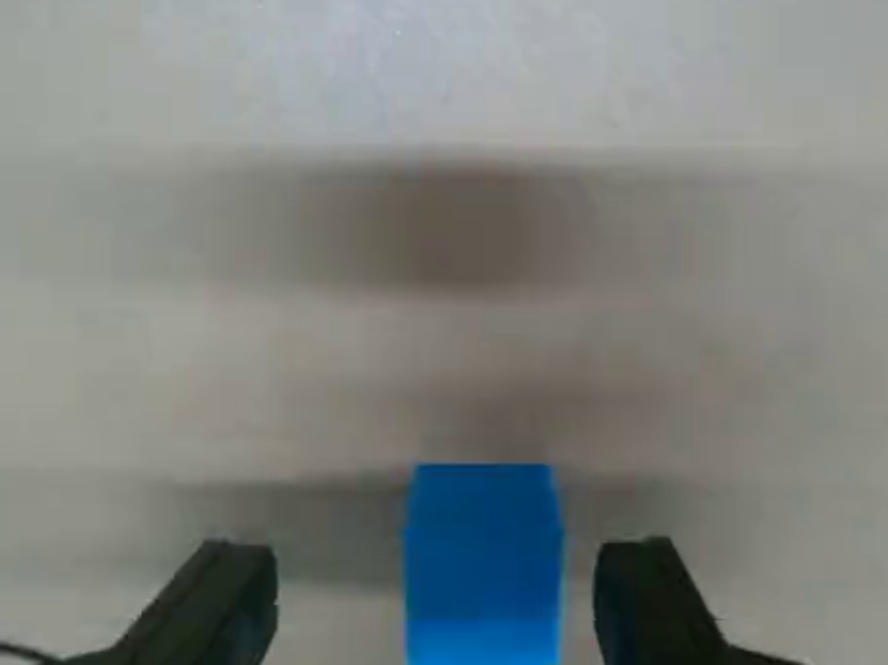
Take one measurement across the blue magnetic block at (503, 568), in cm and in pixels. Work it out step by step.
Real size ≈ 3.5 cm
Endpoints: (402, 568), (563, 568)
Size in the image = 563 - 402 = 161 px
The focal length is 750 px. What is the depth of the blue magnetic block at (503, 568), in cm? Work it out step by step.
Depth = focal length * real size / size in the image = 750 * 3.5 / 161 = 16.3 cm
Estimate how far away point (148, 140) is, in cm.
17.4
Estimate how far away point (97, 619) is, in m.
0.207
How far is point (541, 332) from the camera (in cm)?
18.8
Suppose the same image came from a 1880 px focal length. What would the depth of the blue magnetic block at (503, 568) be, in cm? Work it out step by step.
Depth = focal length * real size / size in the image = 1880 * 3.5 / 161 = 40.9 cm
